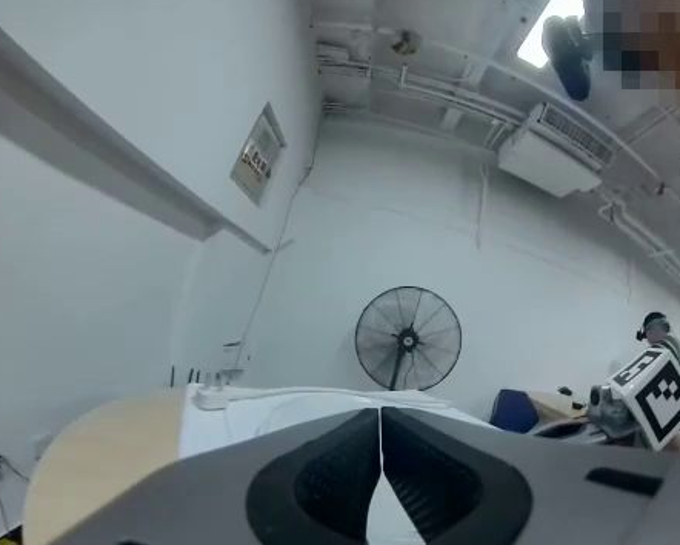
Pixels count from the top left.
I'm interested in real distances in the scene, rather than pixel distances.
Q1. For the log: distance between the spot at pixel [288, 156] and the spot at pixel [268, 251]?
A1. Best guess: 0.80m.

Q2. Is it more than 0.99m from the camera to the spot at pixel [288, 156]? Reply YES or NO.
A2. YES.

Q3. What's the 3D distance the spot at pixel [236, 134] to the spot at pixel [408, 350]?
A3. Estimated: 1.75m.

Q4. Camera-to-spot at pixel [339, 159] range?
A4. The depth is 2.16m.

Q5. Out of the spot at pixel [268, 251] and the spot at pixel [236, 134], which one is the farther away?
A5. Farther: the spot at pixel [268, 251]

